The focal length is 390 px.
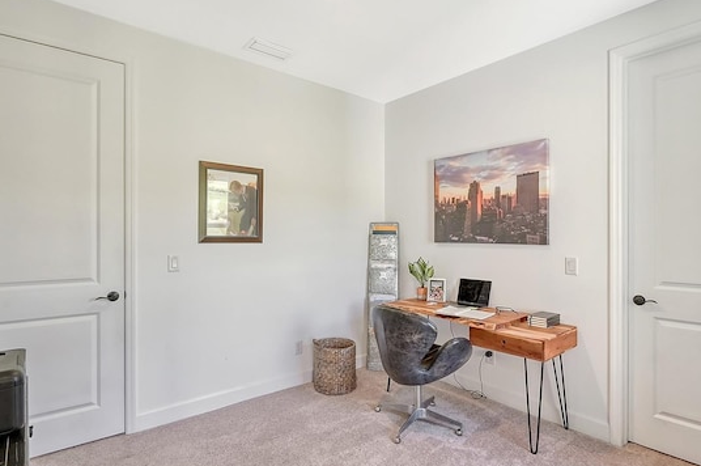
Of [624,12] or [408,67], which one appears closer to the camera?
[624,12]

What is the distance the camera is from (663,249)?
2.38 m

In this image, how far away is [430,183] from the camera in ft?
12.0

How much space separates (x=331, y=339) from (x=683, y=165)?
2.78m

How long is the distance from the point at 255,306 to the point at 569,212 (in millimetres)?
2456

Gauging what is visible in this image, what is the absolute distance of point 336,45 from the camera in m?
2.88

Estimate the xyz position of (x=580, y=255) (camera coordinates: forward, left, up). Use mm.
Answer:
(2666, -1549, -154)

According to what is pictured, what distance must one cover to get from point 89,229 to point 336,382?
83.4 inches

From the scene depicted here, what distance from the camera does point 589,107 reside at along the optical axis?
2621mm

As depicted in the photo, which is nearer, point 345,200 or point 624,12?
point 624,12

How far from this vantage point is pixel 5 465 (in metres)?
1.05

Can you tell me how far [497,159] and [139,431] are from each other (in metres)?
3.24

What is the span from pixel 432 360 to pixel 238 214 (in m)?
1.82

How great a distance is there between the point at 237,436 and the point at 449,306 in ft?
5.94

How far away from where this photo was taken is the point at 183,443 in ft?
8.13

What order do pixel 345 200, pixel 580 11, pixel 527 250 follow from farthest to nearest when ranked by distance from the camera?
pixel 345 200 → pixel 527 250 → pixel 580 11

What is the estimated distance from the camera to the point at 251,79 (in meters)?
3.16

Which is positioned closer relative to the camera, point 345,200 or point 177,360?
point 177,360

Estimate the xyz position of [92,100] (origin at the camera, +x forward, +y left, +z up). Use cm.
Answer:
(248, 166, 85)

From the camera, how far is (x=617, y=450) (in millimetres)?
2407

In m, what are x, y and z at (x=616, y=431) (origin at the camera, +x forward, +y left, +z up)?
(2.47, -1.66, -1.24)

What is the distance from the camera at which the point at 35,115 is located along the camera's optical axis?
2.30 m

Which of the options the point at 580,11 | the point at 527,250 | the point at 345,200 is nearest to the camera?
the point at 580,11
